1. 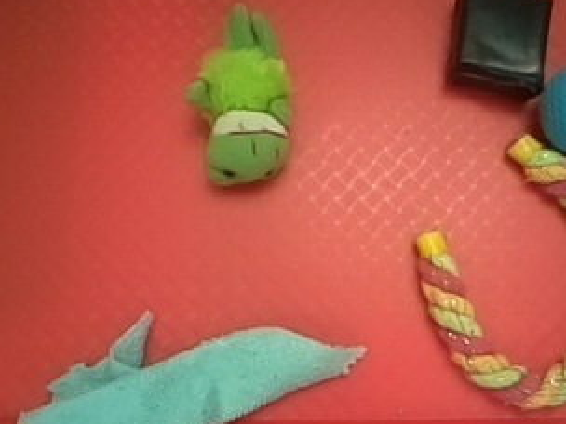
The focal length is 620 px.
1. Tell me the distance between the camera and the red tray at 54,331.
about 11.6 in
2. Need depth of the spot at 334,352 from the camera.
about 10.9 in
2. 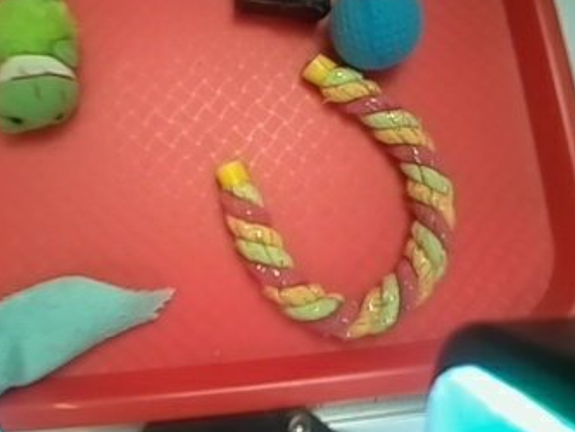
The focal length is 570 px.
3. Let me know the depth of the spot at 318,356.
about 10.1 in
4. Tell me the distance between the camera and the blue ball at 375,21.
about 9.6 in
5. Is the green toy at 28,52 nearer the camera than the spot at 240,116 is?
yep
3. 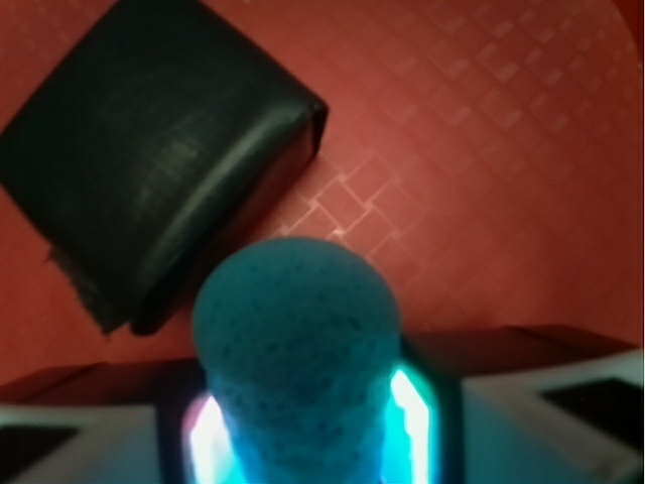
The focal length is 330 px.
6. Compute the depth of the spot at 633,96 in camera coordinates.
about 3.4 in
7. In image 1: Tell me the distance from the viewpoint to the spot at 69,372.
about 11.2 in
